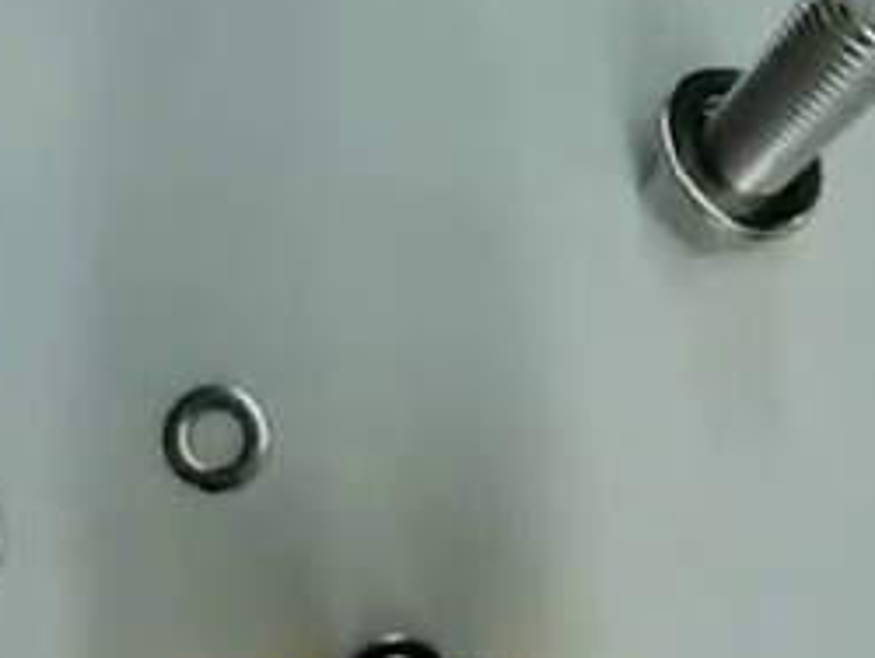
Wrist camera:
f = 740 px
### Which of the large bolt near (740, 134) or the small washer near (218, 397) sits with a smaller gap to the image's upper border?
the large bolt

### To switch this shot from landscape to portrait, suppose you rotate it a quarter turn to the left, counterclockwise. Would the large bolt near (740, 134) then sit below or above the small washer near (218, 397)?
above

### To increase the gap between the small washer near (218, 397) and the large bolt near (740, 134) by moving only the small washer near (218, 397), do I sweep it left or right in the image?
left

